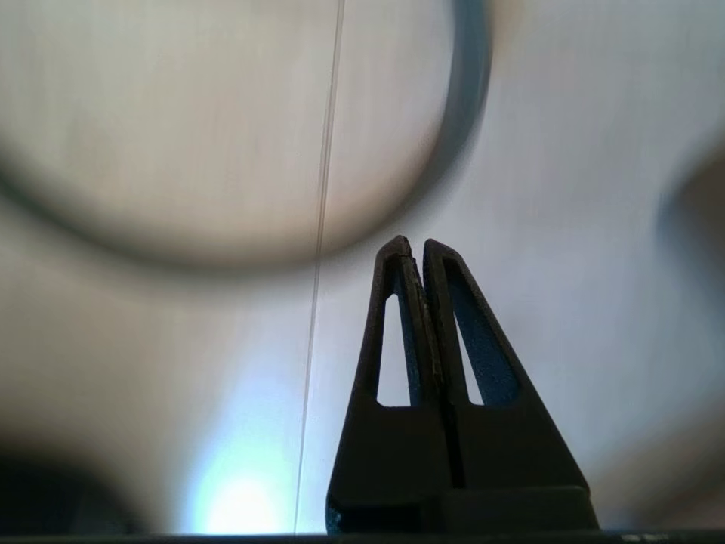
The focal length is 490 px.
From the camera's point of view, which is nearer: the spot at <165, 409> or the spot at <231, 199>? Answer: The spot at <231, 199>
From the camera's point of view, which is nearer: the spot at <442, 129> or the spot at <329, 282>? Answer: The spot at <442, 129>
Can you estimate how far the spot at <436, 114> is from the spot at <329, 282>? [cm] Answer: Around 12.8 centimetres
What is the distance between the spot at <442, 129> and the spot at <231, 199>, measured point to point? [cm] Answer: Around 11.5 centimetres
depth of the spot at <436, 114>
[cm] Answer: Around 23.4 centimetres
